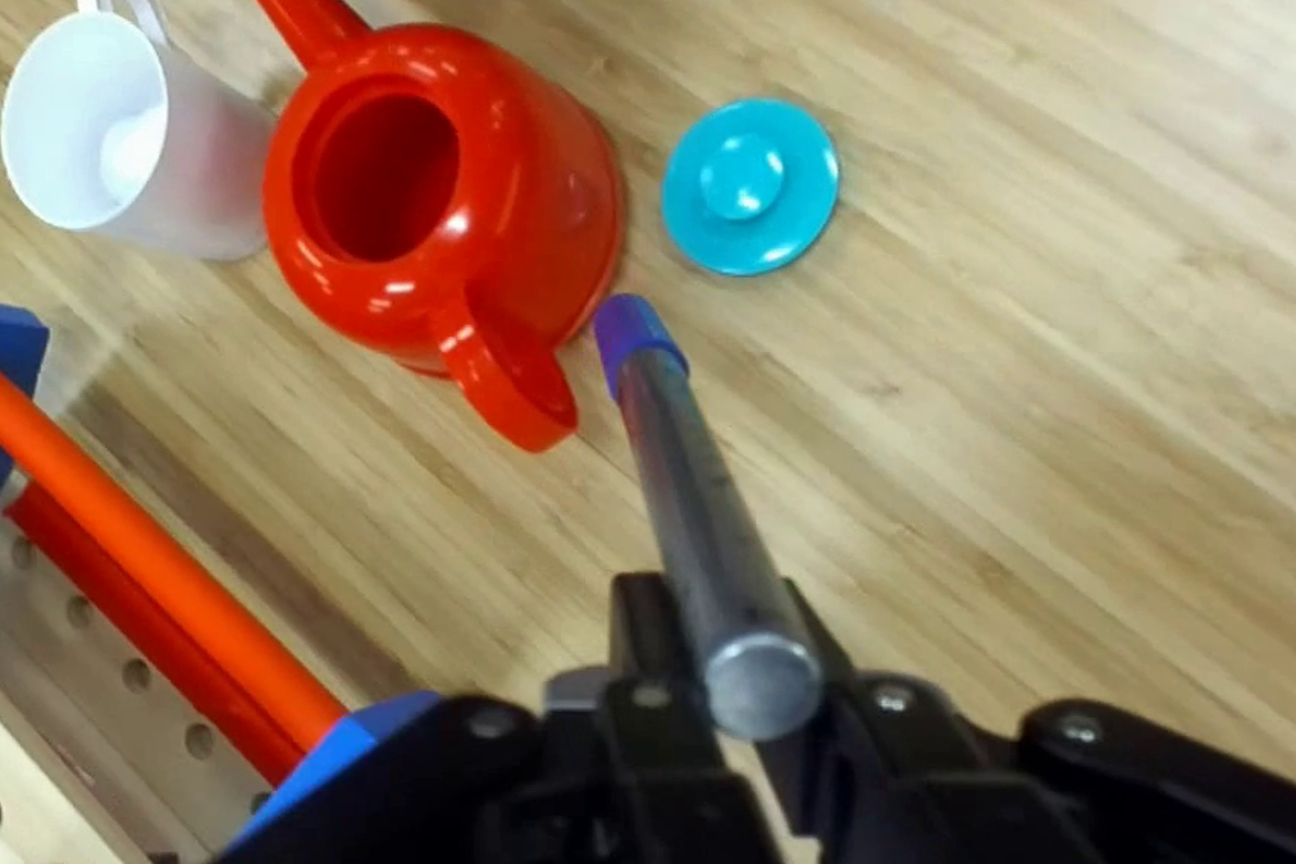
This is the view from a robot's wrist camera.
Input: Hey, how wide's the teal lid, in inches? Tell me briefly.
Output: The breadth of the teal lid is about 2.3 inches.
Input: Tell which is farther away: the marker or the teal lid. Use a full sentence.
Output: As for the marker and the teal lid, the farther away is the teal lid.
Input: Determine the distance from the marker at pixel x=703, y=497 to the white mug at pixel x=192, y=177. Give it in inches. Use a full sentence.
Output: The distance from the marker to the white mug is 10.7 inches.
